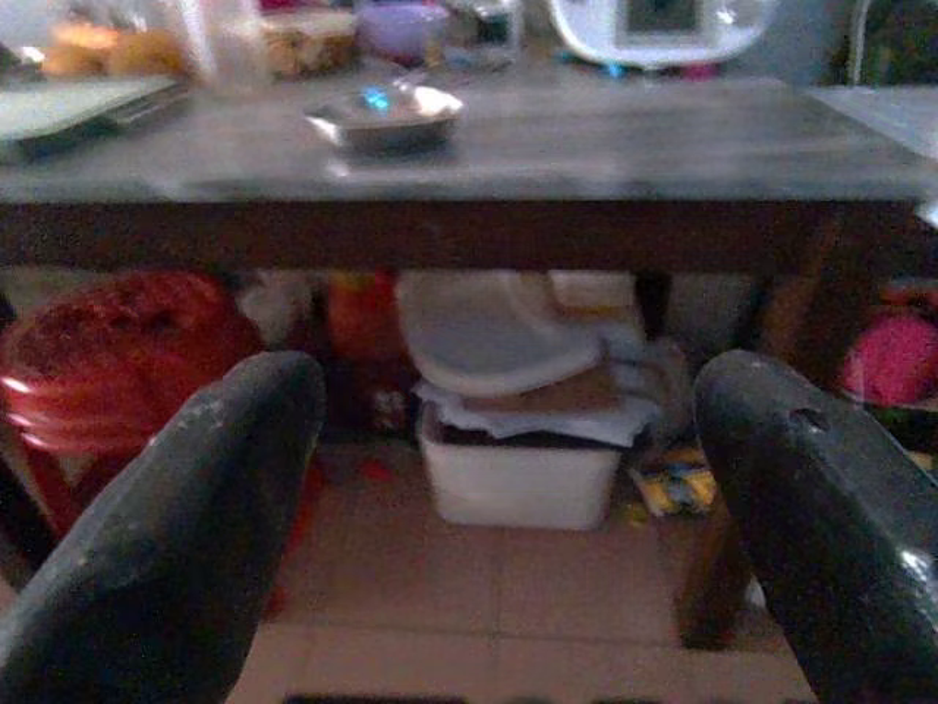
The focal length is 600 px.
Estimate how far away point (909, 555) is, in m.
0.057
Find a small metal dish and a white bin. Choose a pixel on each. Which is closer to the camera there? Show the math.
Small metal dish: pixel (408, 106), depth ≈ 54.9 cm
White bin: pixel (487, 484), depth ≈ 94.4 cm
Depths: 54.9 < 94.4
Closer: small metal dish
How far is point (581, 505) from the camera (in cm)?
96.2
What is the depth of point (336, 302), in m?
1.061
